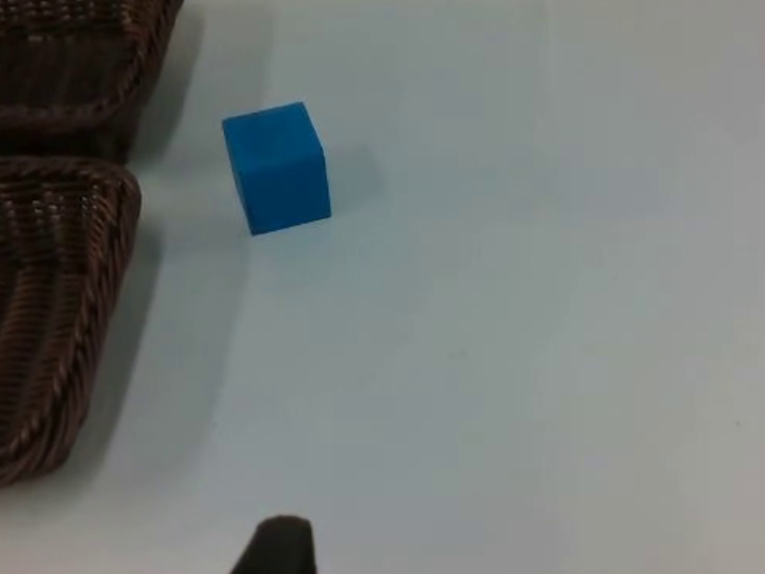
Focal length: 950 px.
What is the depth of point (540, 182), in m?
0.567
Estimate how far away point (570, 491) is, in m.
0.433
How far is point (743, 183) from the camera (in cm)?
55.5
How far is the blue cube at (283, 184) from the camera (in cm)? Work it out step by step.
Physical size ≈ 6.5 cm
Endpoints: (266, 112), (293, 224)
Apparent size = √((293 − 266)² + (224 − 112)²) = 115 px
Depth = focal length × physical size / apparent size = 950 × 6.5 / 115 = 53.7 cm
